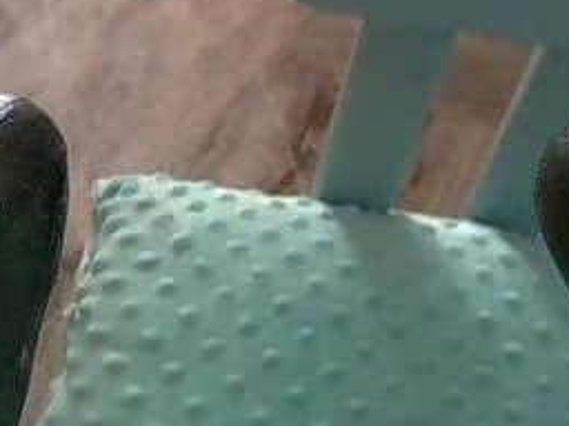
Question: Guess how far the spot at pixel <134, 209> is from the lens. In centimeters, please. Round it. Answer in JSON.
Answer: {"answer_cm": 48}

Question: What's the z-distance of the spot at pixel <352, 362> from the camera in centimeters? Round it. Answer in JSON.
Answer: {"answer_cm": 43}

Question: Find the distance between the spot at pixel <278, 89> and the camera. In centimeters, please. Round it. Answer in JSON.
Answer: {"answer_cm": 95}

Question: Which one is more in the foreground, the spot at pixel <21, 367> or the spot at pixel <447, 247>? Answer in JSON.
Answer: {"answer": "spot at pixel <21, 367>"}

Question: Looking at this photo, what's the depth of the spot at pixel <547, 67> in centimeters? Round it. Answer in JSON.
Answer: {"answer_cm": 45}

